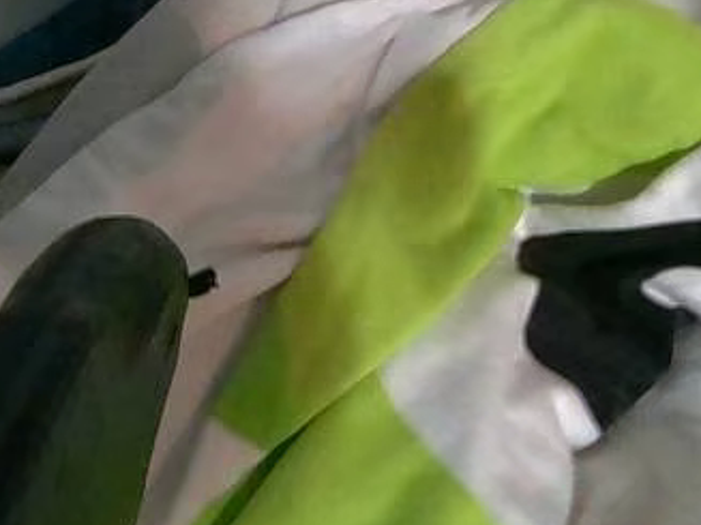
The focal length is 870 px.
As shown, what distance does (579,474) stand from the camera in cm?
16.9

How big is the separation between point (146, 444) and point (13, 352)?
0.024 meters

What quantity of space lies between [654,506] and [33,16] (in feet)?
0.532

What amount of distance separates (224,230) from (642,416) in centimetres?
10.1

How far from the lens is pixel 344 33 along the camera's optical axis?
172 millimetres

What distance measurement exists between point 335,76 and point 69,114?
0.052m

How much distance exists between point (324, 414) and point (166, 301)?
0.065 m

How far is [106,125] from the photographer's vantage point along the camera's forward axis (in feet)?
0.501

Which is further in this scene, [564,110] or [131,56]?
[564,110]

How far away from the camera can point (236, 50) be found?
0.521ft

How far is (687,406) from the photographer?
0.645ft

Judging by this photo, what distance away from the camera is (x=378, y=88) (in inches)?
7.04

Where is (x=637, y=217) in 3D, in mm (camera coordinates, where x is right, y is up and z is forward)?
(67, 11, 197)

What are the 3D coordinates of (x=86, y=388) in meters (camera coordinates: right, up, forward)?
(-0.021, -0.010, 0.071)

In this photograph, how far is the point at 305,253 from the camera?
0.531 ft

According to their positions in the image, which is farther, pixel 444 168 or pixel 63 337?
pixel 444 168

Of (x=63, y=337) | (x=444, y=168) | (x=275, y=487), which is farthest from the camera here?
(x=444, y=168)

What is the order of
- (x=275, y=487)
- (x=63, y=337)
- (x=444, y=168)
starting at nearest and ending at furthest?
(x=63, y=337), (x=275, y=487), (x=444, y=168)

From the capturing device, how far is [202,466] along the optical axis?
142 millimetres

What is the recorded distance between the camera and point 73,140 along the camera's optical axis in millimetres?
153

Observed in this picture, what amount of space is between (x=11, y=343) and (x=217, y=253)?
84 millimetres

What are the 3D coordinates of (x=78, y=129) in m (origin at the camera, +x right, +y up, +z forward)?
(-0.048, 0.024, 0.153)
